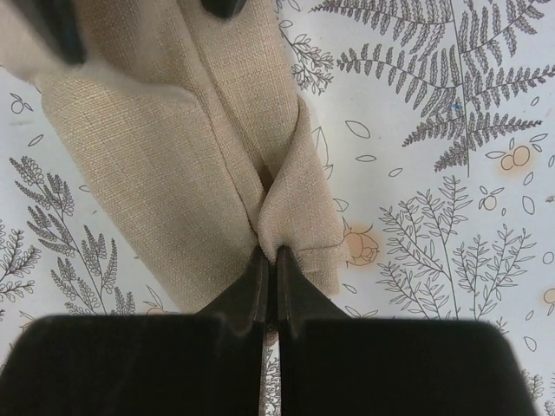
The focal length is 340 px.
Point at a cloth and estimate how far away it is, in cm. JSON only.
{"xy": [182, 121], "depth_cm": 12.7}
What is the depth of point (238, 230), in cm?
14.1
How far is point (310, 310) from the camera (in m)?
0.081
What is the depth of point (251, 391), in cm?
6.1
